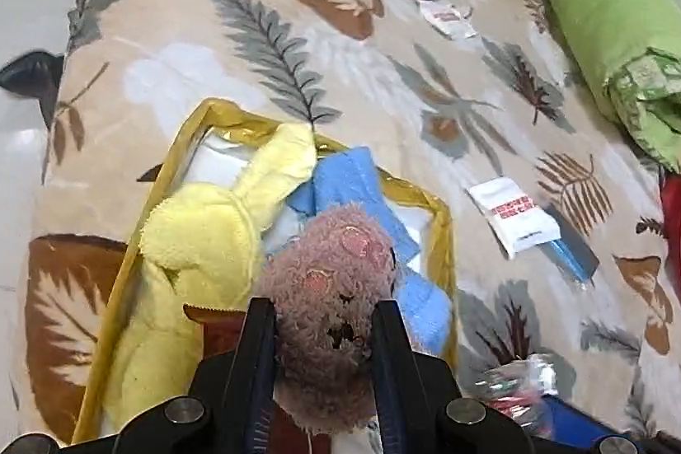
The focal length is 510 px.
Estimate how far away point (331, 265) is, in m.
0.129
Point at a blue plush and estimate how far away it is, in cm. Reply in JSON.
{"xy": [352, 184], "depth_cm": 29.8}
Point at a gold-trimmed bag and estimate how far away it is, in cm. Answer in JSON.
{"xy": [434, 234], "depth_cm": 34.6}
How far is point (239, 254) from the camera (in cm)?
23.4
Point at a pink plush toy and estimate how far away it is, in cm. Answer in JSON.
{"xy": [331, 308], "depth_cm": 12.4}
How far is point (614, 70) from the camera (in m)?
0.554
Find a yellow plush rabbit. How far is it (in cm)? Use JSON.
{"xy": [204, 250], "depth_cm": 22.7}
